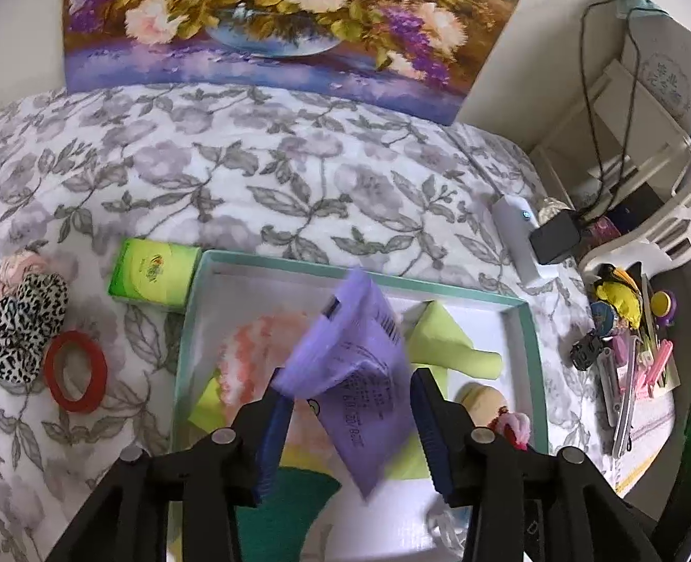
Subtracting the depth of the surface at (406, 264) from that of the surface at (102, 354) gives -115 mm.
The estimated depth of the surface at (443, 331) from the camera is 248 mm.
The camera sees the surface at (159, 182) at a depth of 248 mm.
